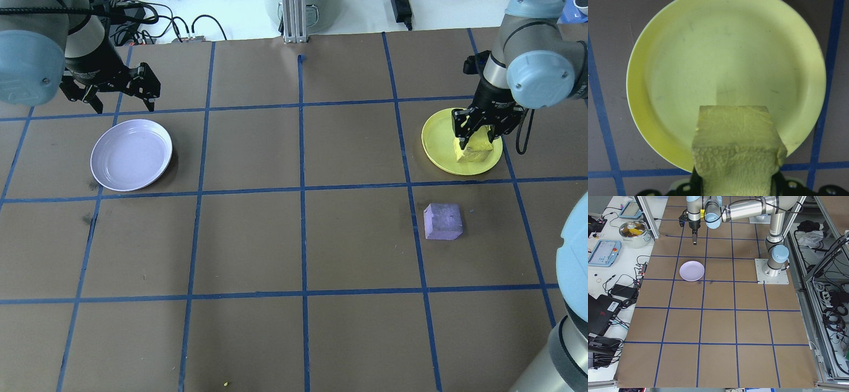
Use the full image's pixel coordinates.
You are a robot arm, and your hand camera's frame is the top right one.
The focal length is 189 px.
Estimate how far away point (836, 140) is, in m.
0.219
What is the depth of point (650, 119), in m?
0.192
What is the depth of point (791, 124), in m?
0.199
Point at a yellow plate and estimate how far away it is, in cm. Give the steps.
Pixel: (726, 61)
Edge pixels: (626, 85), (825, 85)
Apparent size = 825 − 626 = 199 px
Real size ≈ 18.4 cm
Distance from the camera = focal length × real size / apparent size = 189 × 18.4 / 199 = 17.5 cm
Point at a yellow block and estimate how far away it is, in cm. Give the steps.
Pixel: (737, 153)
Edge pixels: (691, 150), (787, 150)
Apparent size = 787 − 691 = 96 px
Real size ≈ 6.0 cm
Distance from the camera = focal length × real size / apparent size = 189 × 6.0 / 96 = 11.8 cm
